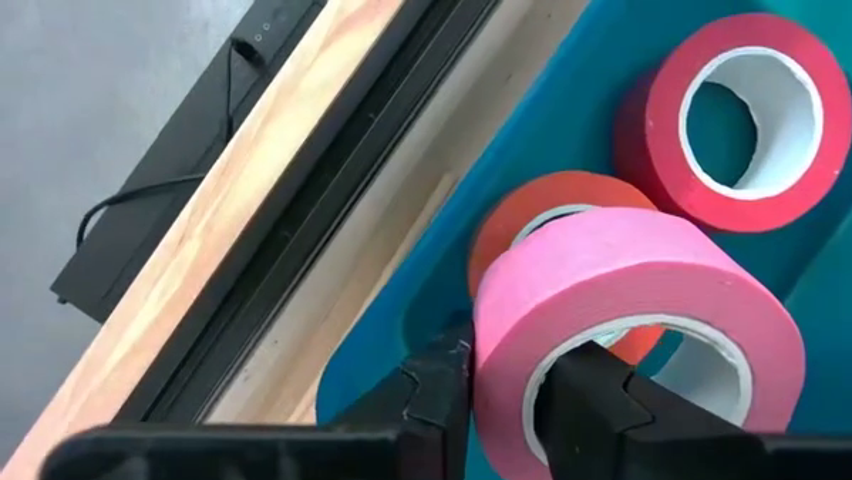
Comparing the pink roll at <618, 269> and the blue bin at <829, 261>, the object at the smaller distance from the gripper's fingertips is the pink roll.
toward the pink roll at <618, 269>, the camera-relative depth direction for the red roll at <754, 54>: closer
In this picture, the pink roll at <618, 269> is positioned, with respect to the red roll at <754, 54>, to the left.
